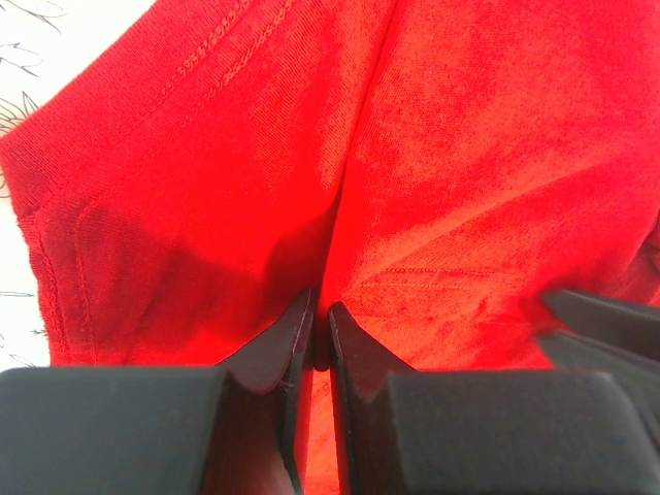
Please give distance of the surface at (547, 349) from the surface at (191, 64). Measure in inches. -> 7.1
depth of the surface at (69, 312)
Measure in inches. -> 4.4
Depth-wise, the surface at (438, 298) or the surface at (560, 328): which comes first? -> surface at (438, 298)
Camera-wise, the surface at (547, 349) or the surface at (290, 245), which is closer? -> surface at (290, 245)
